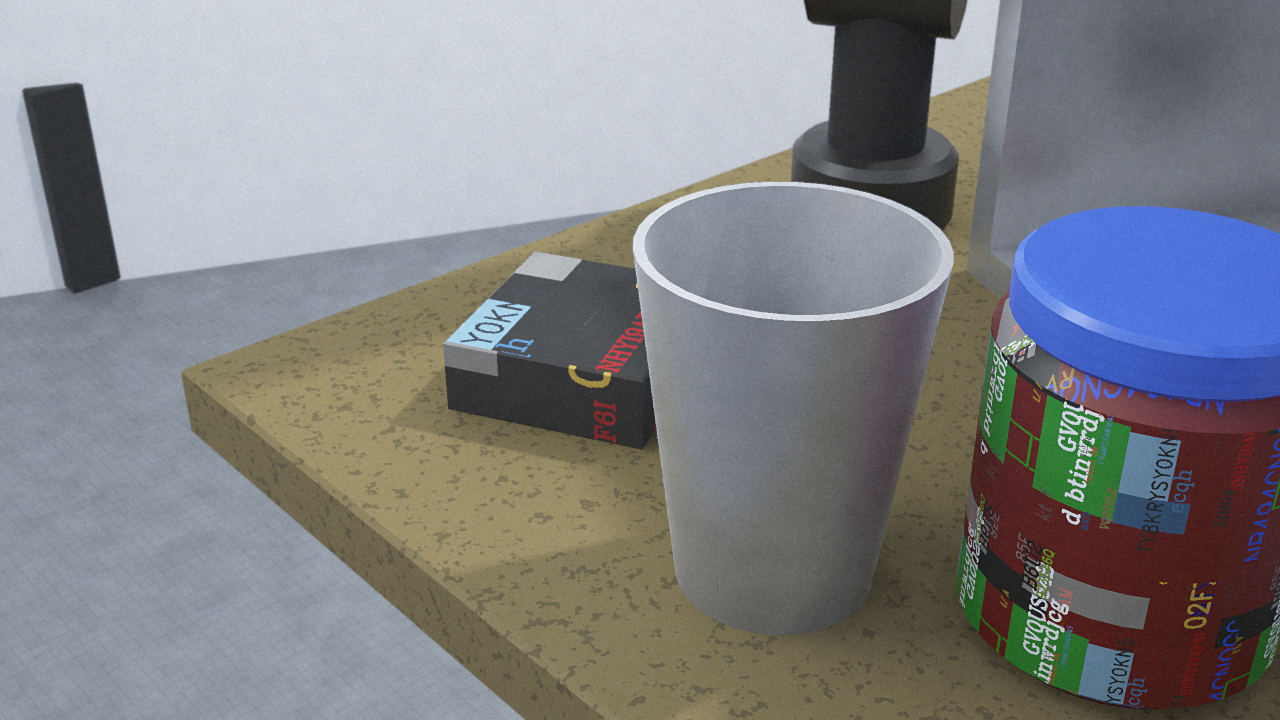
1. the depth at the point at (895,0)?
23.0 inches.
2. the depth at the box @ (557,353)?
19.6 inches.
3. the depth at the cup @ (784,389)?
14.3 inches.
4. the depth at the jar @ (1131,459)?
13.7 inches.
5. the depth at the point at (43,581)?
75.7 inches.
